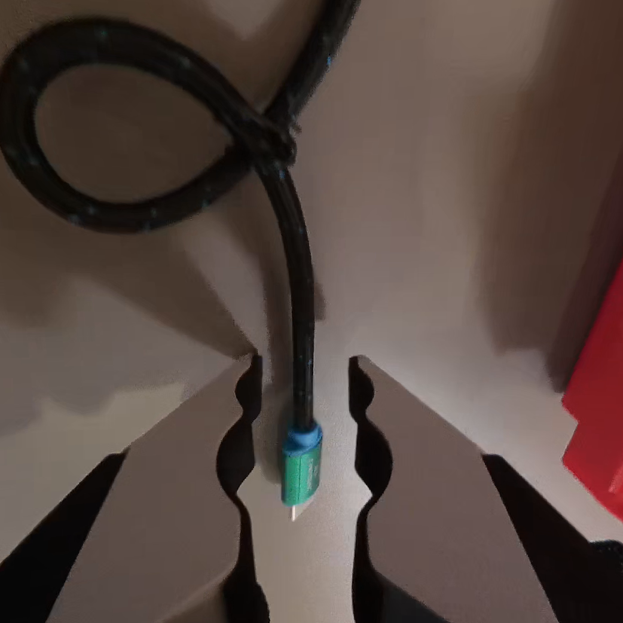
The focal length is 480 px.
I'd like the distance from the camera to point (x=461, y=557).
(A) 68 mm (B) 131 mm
A
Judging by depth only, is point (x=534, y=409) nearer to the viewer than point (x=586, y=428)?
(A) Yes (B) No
B
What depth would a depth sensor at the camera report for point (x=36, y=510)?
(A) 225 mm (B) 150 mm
B
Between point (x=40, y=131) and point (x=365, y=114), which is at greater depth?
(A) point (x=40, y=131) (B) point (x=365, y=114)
B
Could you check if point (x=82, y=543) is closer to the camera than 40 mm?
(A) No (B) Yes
A
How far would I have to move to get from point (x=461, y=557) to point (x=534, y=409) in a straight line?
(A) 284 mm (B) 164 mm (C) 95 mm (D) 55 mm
B
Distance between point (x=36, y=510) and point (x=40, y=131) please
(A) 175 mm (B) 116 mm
B
